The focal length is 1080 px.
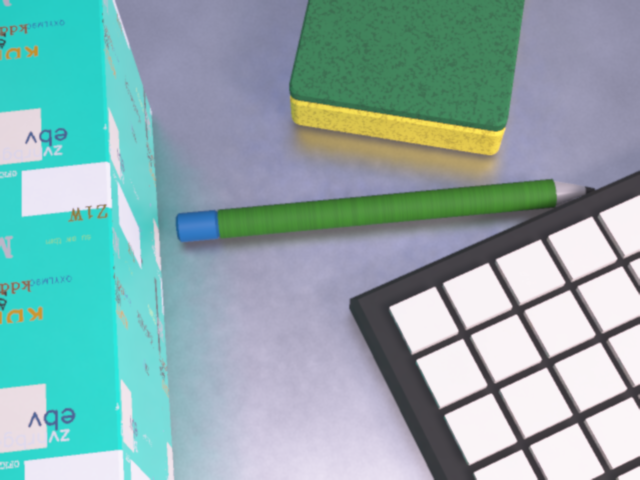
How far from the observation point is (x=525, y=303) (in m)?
0.344

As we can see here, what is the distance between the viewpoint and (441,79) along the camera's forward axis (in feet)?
1.191

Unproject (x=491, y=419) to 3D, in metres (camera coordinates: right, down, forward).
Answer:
(0.052, 0.054, 0.327)

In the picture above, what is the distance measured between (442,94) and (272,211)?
69 mm

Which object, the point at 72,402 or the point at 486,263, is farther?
the point at 486,263

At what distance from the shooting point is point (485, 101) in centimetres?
36.0

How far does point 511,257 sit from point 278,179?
0.086 m

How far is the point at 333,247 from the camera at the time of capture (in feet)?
1.204

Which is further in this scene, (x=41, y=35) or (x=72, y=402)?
(x=41, y=35)

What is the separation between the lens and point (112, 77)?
0.303 meters

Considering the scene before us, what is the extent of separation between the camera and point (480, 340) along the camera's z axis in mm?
336

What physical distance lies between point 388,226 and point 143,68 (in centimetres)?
10.8

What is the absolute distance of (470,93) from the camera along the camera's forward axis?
361mm

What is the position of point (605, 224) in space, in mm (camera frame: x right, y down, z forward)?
(93, -5, 351)

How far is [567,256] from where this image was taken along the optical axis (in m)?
0.346

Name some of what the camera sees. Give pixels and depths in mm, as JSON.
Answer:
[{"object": "pen", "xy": [375, 209], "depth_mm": 361}]

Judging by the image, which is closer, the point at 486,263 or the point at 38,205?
the point at 38,205

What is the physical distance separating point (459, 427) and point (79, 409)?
0.402ft
